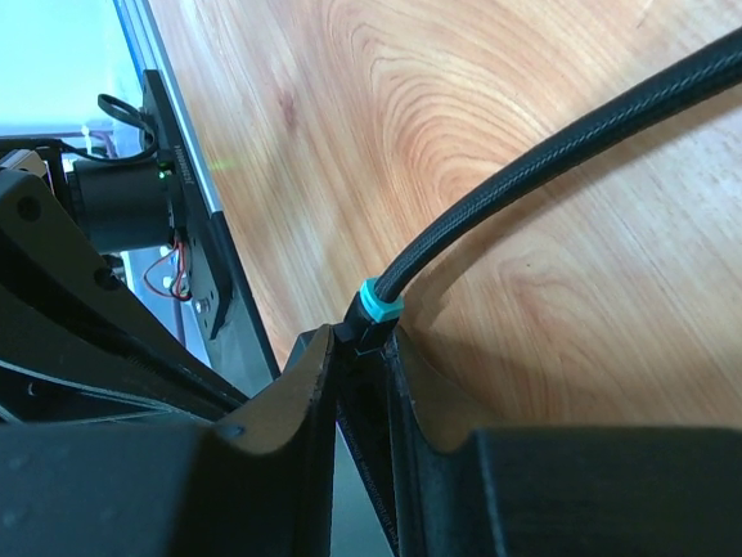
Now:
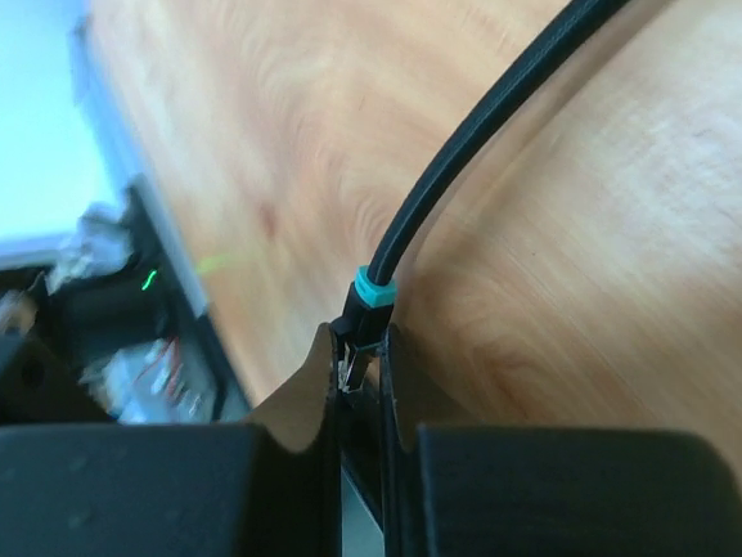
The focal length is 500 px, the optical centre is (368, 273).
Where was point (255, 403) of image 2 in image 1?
[260, 307]
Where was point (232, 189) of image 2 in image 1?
[254, 78]
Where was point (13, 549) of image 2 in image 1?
on the gripper
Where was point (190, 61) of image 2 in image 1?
out of view
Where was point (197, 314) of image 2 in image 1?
[211, 209]
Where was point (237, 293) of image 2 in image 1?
[251, 193]
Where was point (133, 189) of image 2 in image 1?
[151, 79]
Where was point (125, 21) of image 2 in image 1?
out of view
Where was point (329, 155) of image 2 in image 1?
[364, 34]
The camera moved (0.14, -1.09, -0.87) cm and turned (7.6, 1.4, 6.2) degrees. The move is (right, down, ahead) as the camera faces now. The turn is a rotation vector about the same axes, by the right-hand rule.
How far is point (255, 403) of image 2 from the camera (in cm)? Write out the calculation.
In image 1: (260, 307)
Lens distortion: small
With the camera's turn undone = (260, 307) rotated by (-7.6, -1.4, -6.2) degrees = (253, 387)
Parallax in y = 387 − 403 = -16 px
Pixels from centre = 387 − 273 = 114 px
Depth = (focal length × move down − pixels from centre × move ahead) / parallax = (500 × (-1.09) − 114 × (-0.87)) / (-16) = (-545 − (-99.18)) / (-16) = -445.82 / (-16) = 27.9 cm
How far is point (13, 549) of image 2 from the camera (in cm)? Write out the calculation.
In image 1: it moves with the camera, so can't triangulate
Depth by eye ≈ 3.0 cm
